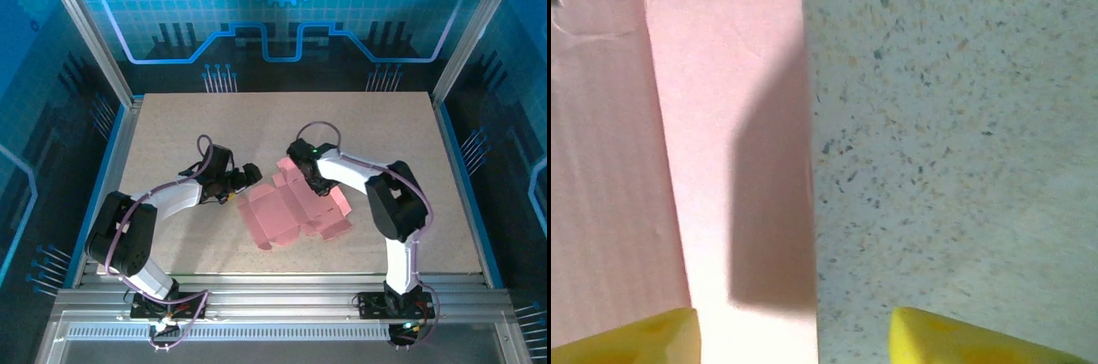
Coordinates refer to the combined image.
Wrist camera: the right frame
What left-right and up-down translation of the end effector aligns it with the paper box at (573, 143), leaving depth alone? left by 5.4 centimeters, up by 4.0 centimeters
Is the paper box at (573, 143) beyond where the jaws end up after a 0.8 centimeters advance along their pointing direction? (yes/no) yes
